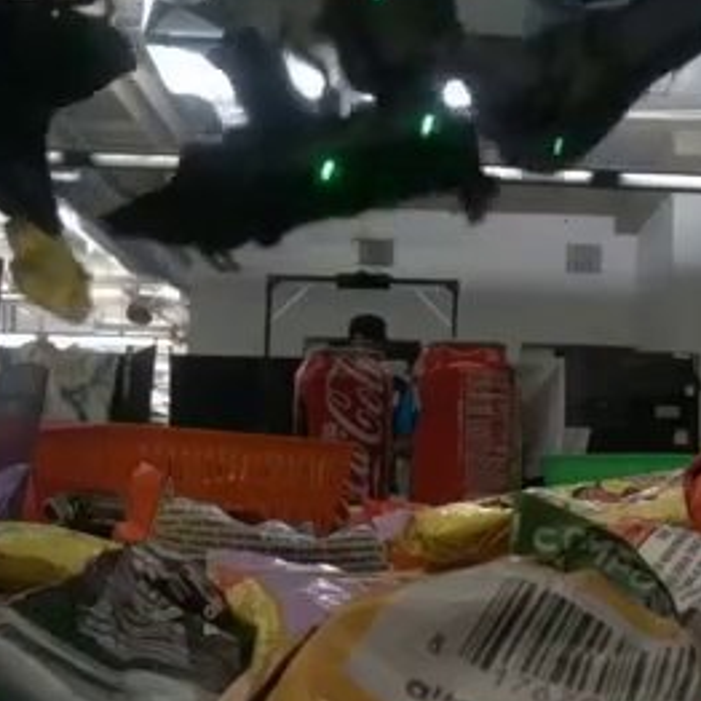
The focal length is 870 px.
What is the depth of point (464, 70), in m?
0.46
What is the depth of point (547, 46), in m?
0.46
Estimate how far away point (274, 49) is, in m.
0.45
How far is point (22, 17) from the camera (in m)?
0.50
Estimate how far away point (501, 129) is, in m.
0.46
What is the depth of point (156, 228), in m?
0.49
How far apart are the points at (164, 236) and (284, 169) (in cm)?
7.8
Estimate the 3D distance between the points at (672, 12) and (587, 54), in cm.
5.1
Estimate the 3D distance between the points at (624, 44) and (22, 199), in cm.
35.1
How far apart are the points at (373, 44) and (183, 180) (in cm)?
14.3
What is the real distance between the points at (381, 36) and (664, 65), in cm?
15.7
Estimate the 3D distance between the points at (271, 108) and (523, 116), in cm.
13.6
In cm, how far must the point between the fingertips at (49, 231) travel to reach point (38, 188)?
3.1
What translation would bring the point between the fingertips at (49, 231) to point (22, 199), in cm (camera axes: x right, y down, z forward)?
-0.2, -1.3, -3.1
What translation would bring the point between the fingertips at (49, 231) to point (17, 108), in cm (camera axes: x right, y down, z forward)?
0.9, -5.6, -6.1
